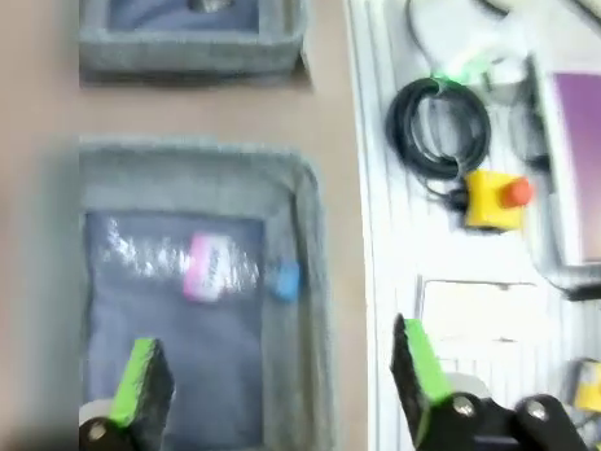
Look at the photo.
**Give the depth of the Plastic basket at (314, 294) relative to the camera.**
14.4 inches

